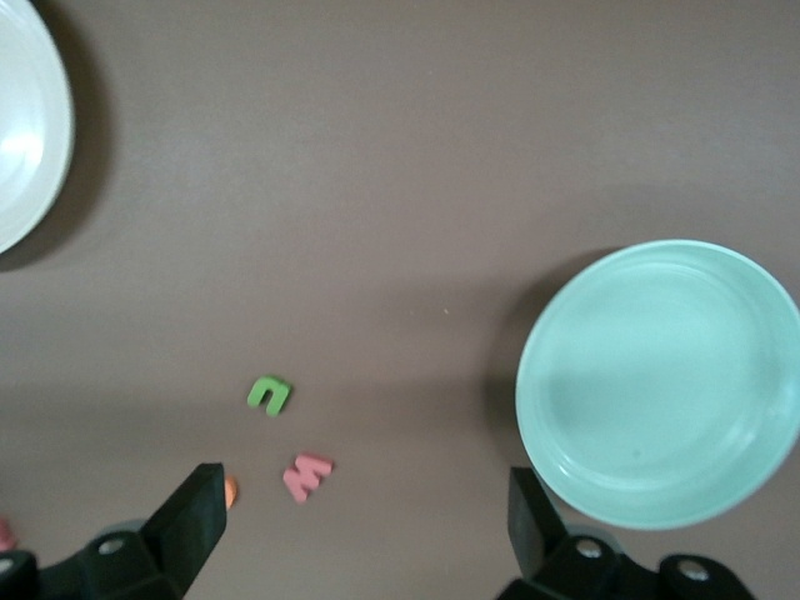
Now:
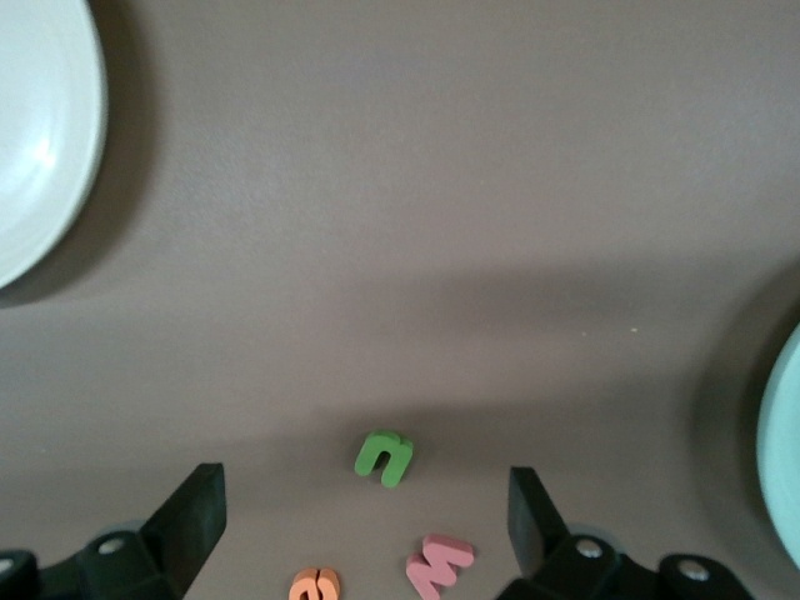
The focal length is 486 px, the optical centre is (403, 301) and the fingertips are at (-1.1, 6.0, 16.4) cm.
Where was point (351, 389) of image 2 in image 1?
[248, 345]
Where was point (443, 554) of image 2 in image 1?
[310, 466]
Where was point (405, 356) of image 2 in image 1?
[286, 323]
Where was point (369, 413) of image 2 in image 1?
[259, 361]
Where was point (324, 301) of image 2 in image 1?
[230, 283]
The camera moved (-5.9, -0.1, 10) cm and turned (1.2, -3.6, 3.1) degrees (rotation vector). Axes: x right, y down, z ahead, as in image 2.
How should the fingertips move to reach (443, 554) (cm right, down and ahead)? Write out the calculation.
Same point in image 1: (310, 466)
Lens distortion: small
Without the rotation = (310, 466) rotated by (-1.2, 3.6, -3.1) degrees = (350, 480)
Disparity in x = 350 - 443 = -93 px
Pixels from centre = 350 - 403 = -53 px
Depth = (focal length × move right - pixels from centre × move ahead) / disparity = (486 × (-5.9) - (-53) × 10) / (-93) = (-2867.4 - (-530)) / (-93) = -2337.4 / (-93) = 25.1 cm
Right of the camera = (x - centre x) × depth / focal length = (443 - 403) × 25.1 / 486 = 2.1 cm
Down from the camera = (y - centre y) × depth / focal length = (554 - 301) × 25.1 / 486 = 13.1 cm
Offset = (right, down, depth) - fingertips = (2.1, 13.1, 25.1) - (-1.1, 6.0, 16.4) = (3.2, 7.1, 8.7) cm
Between the fingers? no
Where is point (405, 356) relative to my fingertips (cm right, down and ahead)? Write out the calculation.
Same point in image 1: (286, 323)
Lens distortion: small
Without the rotation = (286, 323) rotated by (-1.2, 3.6, -3.1) degrees = (319, 338)
Disparity in x = 319 - 405 = -86 px
Pixels from centre = 319 - 403 = -84 px
Depth = (focal length × move right - pixels from centre × move ahead) / disparity = (486 × (-5.9) - (-84) × 10) / (-86) = (-2867.4 - (-840)) / (-86) = -2027.4 / (-86) = 23.6 cm
Right of the camera = (x - centre x) × depth / focal length = (405 - 403) × 23.6 / 486 = 0.1 cm
Down from the camera = (y - centre y) × depth / focal length = (356 - 301) × 23.6 / 486 = 2.7 cm
Offset = (right, down, depth) - fingertips = (0.1, 2.7, 23.6) - (-1.1, 6.0, 16.4) = (1.2, -3.3, 7.2) cm
Between the fingers? no
